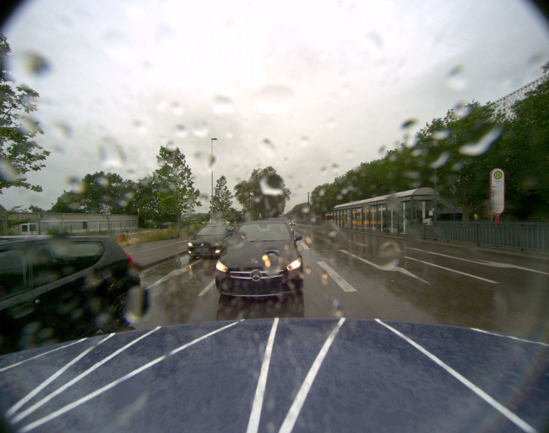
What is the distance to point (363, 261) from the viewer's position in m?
7.20

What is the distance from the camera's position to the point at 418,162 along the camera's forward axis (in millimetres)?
34871

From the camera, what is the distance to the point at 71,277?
104 inches

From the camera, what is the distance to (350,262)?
278 inches

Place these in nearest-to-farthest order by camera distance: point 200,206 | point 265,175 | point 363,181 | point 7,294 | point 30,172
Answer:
point 7,294, point 30,172, point 200,206, point 363,181, point 265,175

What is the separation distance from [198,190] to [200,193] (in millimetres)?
403

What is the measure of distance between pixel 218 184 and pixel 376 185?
44003mm

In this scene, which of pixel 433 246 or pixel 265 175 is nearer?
pixel 433 246

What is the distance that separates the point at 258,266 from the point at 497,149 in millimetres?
38556

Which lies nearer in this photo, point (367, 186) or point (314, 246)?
point (314, 246)

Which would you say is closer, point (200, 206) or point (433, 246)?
point (433, 246)

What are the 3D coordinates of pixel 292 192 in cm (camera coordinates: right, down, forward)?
(574, -776, 6348)

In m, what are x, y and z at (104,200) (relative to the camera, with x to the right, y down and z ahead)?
(-47.50, -4.32, 55.82)

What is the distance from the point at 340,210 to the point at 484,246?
18.1 metres

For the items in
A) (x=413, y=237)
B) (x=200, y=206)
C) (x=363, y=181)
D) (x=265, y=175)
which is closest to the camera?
(x=413, y=237)

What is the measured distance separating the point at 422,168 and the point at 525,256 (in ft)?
108

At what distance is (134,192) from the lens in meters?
58.9

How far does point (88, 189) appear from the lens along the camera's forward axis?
178ft

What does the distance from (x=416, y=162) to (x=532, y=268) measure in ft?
108

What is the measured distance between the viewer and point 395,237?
13.6m

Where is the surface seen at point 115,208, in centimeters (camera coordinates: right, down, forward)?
(-4628, -238, 5792)

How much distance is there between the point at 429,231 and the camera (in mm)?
10639

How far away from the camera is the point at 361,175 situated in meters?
59.4
